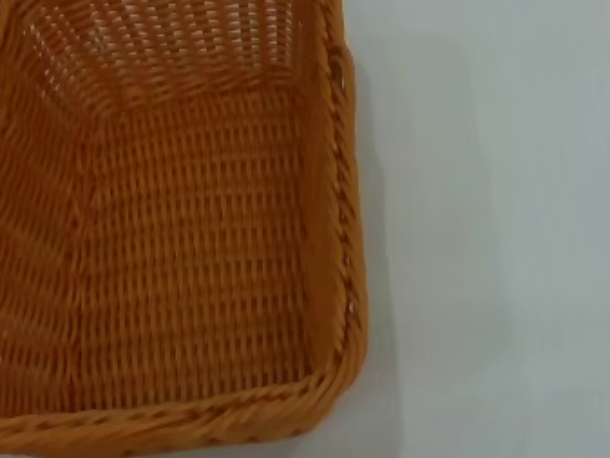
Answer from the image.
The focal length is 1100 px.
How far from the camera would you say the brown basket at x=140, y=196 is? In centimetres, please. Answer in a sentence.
The distance from the camera to the brown basket at x=140, y=196 is 58.2 cm.

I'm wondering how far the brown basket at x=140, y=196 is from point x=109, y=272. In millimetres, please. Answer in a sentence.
The brown basket at x=140, y=196 lies at a distance from point x=109, y=272 of about 48 mm.

